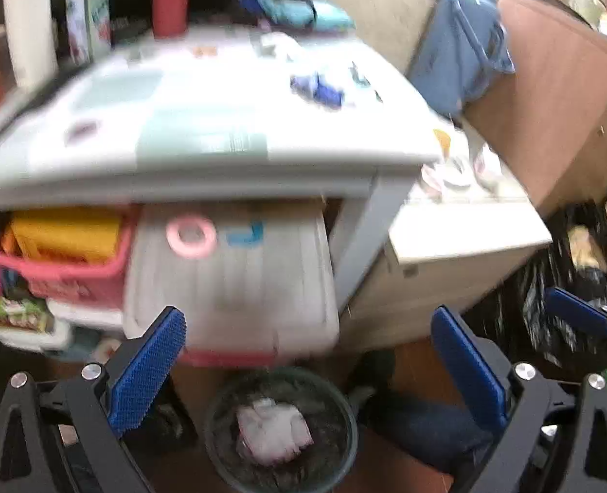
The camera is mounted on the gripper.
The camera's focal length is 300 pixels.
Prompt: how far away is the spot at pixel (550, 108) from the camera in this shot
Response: About 40.9 centimetres from the camera.

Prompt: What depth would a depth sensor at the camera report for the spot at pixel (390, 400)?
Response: The camera is 58.6 centimetres from the spot at pixel (390, 400).

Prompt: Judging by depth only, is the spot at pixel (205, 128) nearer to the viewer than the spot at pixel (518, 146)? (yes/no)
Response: yes

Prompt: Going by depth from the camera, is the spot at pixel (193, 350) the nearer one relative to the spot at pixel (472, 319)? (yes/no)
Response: yes

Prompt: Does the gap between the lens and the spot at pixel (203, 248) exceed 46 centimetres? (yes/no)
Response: no

